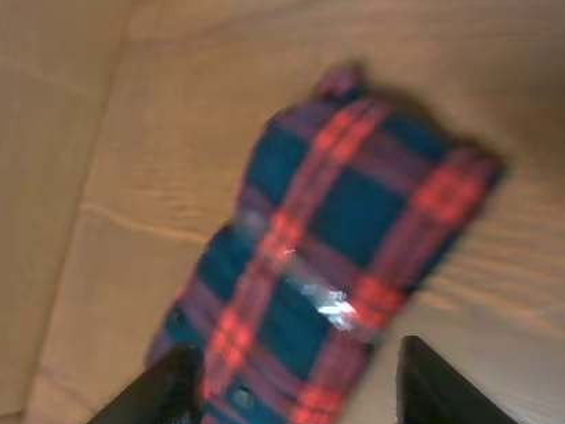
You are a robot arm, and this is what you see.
**Distance from camera: which is greater, the surface at (73, 60) or the plaid cloth near (326, 252)? Answer in JSON.**
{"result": "surface at (73, 60)"}

**Estimate depth: the surface at (305, 358). [centimeters] Answer in JSON.**
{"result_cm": 28.5}

**Tell me: the surface at (430, 247) or the surface at (406, 62), which is nearer the camera? Answer in JSON.**
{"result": "surface at (430, 247)"}

**does the camera sit more than 10 centimetres from the surface at (446, 279)
Answer in JSON.**
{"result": true}

**Who's closer to the camera, the surface at (539, 51) or the surface at (183, 207)? Answer in JSON.**
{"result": "surface at (539, 51)"}

